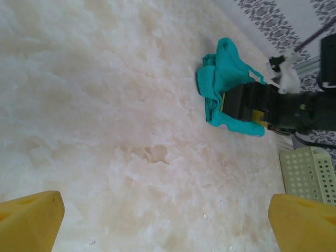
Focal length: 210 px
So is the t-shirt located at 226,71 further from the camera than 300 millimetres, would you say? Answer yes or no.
Yes.
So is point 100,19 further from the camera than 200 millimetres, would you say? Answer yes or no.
Yes.
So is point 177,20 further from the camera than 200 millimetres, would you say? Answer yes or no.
Yes.
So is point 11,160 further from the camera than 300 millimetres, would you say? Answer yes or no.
No.
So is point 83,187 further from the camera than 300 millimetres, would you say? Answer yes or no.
No.
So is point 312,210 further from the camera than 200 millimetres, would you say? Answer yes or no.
No.
